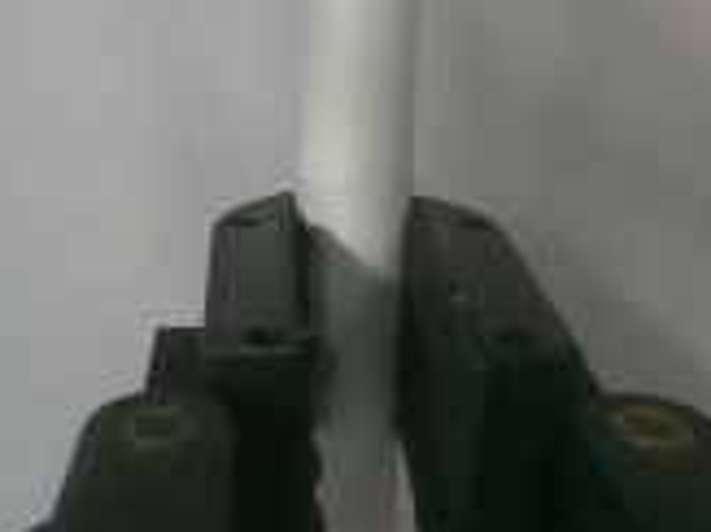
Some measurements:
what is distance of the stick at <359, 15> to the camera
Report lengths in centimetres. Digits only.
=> 8.3
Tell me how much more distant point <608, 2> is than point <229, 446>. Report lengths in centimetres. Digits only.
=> 8.9
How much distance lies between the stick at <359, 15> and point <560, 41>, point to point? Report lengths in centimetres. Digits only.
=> 7.9
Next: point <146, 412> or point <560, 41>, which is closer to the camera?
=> point <146, 412>
